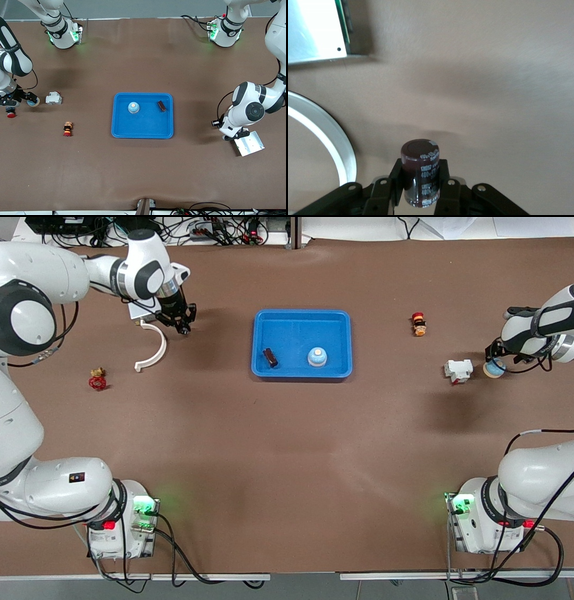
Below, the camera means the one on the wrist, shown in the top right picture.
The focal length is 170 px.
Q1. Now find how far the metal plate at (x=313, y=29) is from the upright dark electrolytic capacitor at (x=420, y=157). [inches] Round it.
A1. approximately 5 inches

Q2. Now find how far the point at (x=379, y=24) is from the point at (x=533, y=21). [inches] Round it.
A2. approximately 5 inches

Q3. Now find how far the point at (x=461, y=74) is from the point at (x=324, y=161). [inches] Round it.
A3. approximately 7 inches

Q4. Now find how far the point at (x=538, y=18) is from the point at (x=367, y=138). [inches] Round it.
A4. approximately 8 inches

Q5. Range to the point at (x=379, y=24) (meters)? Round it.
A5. approximately 0.15 meters

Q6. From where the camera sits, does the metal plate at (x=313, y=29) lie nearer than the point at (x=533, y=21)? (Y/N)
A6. Y

